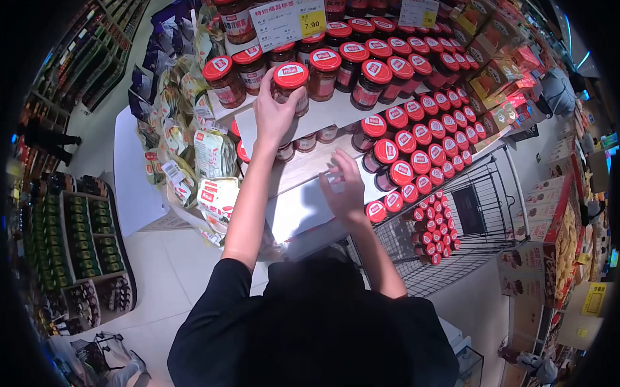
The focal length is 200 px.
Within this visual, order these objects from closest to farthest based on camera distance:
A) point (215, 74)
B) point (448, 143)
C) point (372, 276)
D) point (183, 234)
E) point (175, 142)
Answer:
point (215, 74) < point (372, 276) < point (175, 142) < point (448, 143) < point (183, 234)

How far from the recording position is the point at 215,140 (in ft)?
1.37

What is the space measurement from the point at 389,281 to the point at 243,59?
1.789 feet

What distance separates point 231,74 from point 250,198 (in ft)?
0.84

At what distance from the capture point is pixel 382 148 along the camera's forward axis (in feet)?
1.55

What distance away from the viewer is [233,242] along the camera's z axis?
1.171 ft

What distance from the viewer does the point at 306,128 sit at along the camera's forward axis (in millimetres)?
445

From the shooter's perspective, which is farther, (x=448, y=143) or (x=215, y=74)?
(x=448, y=143)

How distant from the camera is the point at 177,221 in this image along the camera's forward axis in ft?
3.35

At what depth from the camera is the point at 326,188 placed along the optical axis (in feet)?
1.26

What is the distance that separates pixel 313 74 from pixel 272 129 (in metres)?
0.16

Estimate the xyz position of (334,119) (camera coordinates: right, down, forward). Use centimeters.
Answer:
(5.5, -17.1, 44.3)

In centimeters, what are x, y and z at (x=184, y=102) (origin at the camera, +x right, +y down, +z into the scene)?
(-39.5, -29.1, 50.3)

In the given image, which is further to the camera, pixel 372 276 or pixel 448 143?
pixel 448 143

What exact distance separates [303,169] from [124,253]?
1.96 metres

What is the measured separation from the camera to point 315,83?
1.326 feet

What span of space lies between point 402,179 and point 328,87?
28.1cm

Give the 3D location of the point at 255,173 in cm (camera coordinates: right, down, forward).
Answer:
(-9.6, -3.6, 35.0)

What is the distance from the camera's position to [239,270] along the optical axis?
13.07 inches

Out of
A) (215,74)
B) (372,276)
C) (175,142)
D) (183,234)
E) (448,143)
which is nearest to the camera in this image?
(215,74)

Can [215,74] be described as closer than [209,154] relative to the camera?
Yes

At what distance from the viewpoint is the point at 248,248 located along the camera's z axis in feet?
1.20

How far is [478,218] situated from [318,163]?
880 mm
